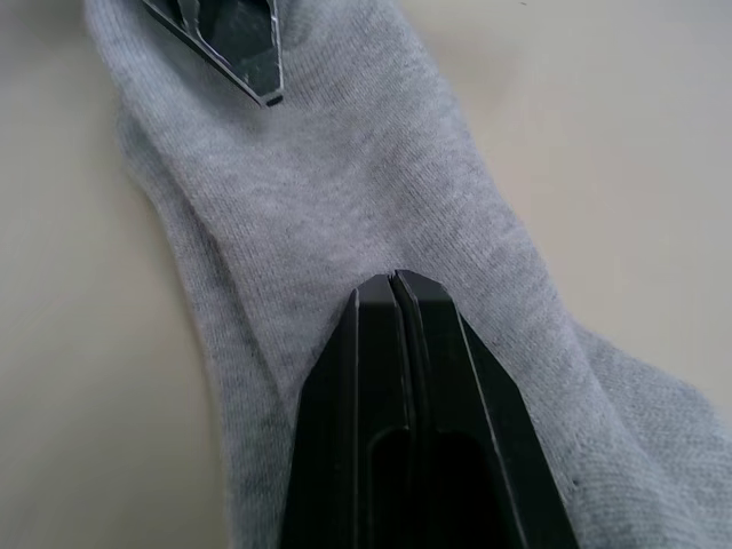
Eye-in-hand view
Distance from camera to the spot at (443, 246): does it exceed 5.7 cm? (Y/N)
Y.
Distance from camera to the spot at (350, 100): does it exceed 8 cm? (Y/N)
Y.
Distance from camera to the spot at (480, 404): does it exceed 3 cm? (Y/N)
Y.
